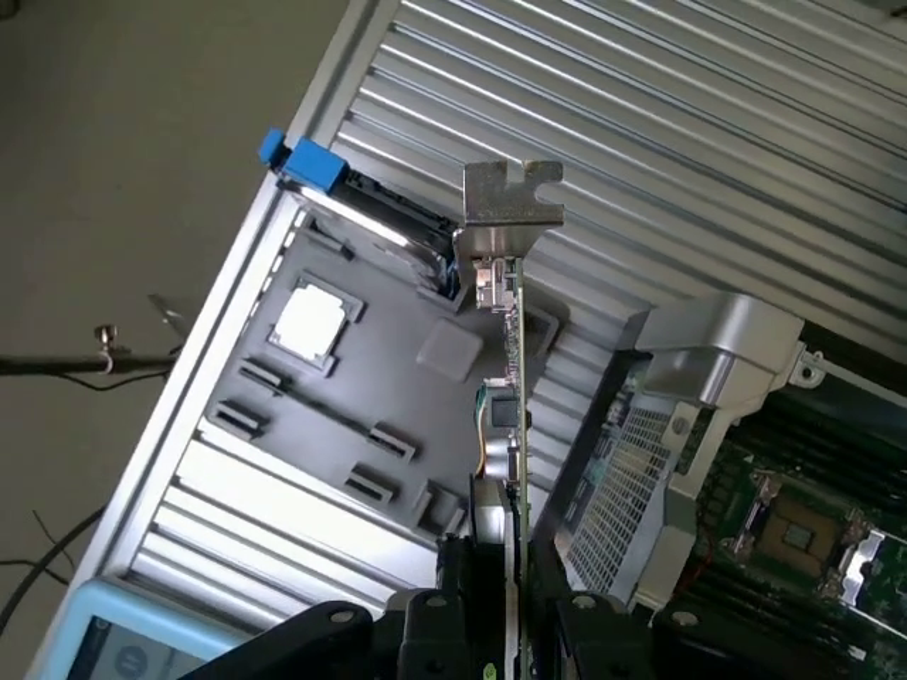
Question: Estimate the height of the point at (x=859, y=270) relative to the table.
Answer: Approximately 0 millimeters.

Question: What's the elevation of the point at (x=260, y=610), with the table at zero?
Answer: Approximately 0 millimeters.

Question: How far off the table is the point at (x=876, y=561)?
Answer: Approximately 18 millimeters.

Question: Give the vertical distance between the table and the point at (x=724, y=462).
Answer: Approximately 20 millimeters.

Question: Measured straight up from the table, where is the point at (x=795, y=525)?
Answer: Approximately 22 millimeters.

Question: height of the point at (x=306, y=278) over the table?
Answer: Approximately 17 millimeters.

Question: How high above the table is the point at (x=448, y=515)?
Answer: Approximately 22 millimeters.

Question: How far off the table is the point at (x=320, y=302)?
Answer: Approximately 19 millimeters.

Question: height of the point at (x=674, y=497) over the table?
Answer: Approximately 157 millimeters.

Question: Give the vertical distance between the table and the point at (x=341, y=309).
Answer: Approximately 19 millimeters.

